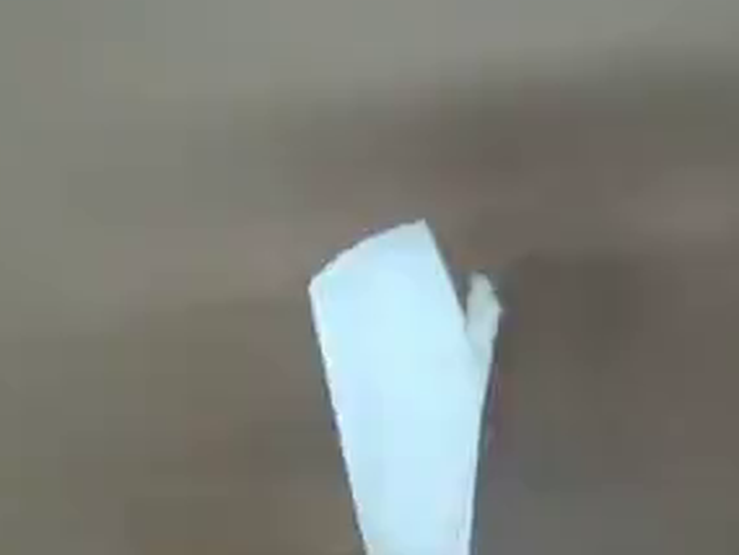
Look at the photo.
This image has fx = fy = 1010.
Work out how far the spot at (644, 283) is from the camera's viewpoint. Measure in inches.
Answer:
The camera is 11.1 in from the spot at (644, 283).
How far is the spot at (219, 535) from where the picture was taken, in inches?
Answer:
Roughly 13.1 in from the viewpoint.
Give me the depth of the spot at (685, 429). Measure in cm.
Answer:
29.5 cm, roughly.
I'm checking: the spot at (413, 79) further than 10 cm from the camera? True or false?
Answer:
true
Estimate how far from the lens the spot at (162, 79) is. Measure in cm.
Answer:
28.8 cm.
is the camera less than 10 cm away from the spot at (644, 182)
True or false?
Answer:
false
